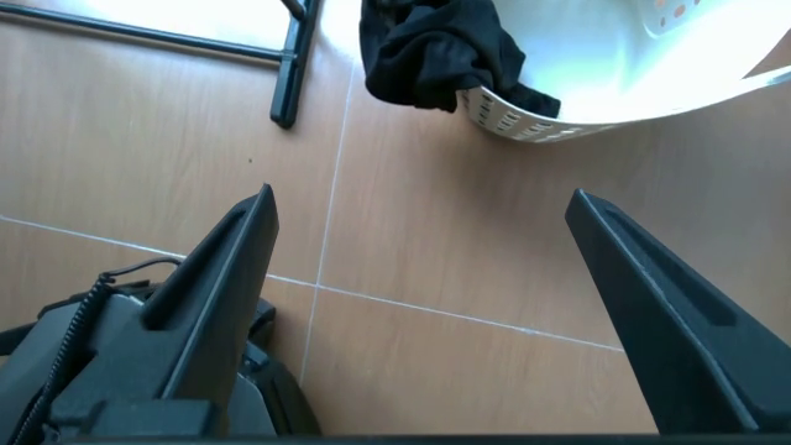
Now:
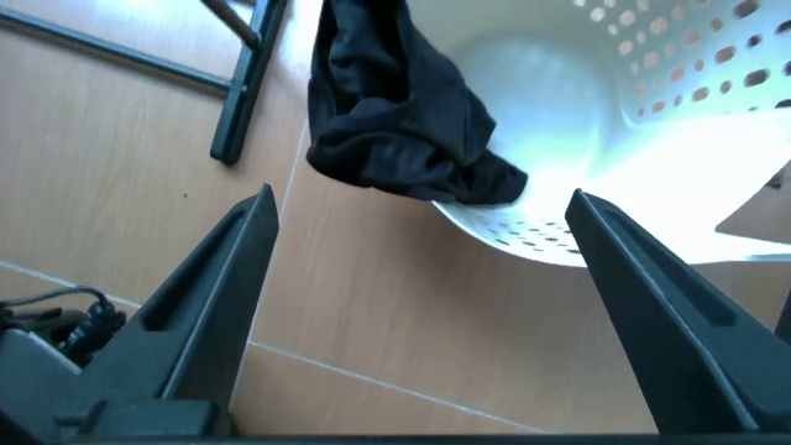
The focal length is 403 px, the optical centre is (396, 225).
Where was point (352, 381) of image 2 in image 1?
[415, 313]
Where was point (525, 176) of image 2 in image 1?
[558, 102]
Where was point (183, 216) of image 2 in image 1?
[250, 179]
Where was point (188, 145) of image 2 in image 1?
[249, 115]
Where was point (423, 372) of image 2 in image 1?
[481, 299]
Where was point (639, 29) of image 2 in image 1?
out of view
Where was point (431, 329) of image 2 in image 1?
[485, 257]
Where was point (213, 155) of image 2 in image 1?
[273, 118]
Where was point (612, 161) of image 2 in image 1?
[640, 75]
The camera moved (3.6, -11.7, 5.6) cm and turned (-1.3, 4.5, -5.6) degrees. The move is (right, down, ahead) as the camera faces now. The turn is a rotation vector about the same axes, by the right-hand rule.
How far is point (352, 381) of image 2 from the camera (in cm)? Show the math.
Same point in image 1: (415, 313)
Lens distortion: small
Without the rotation = (415, 313) rotated by (1.3, -4.5, 5.6) degrees = (375, 303)
Shift in y = 303 - 381 = -78 px
Pixels from centre = 303 - 225 = 78 px
Depth = (focal length · move down - pixels from centre · move ahead) / shift = (403 · (-11.7) - 78 · 5.6) / (-78) = (-4715.1 - 436.8) / (-78) = -5151.9 / (-78) = 66.0 cm
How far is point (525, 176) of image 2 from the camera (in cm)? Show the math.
Same point in image 1: (558, 102)
Lens distortion: small
Without the rotation = (558, 102) rotated by (1.3, -4.5, 5.6) degrees = (535, 110)
Shift in y = 110 - 176 = -66 px
Pixels from centre = 110 - 225 = -115 px
Depth = (focal length · move down - pixels from centre · move ahead) / shift = (403 · (-11.7) - (-115) · 5.6) / (-66) = (-4715.1 - (-644)) / (-66) = -4071.1 / (-66) = 61.7 cm
